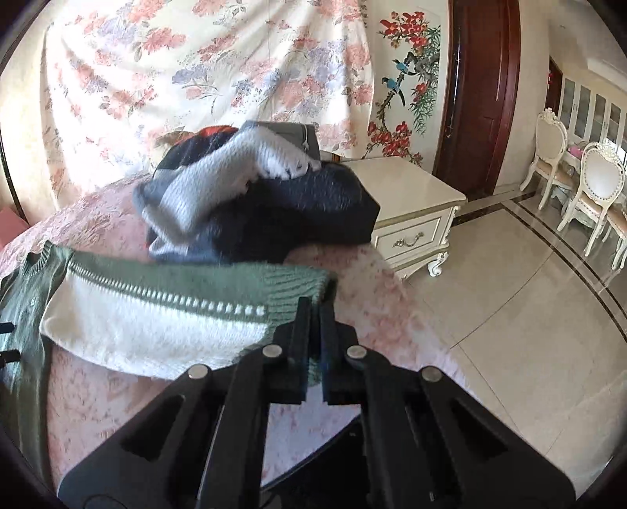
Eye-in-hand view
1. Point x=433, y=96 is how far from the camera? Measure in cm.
I'd estimate 97.4 cm.
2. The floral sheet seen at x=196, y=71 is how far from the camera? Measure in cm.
I'd estimate 55.8 cm.
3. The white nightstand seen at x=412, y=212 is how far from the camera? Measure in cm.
I'd estimate 76.8 cm.
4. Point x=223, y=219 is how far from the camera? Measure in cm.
I'd estimate 18.7 cm.
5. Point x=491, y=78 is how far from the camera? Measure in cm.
I'd estimate 107.2 cm.
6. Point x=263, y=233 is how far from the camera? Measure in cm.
I'd estimate 21.9 cm.
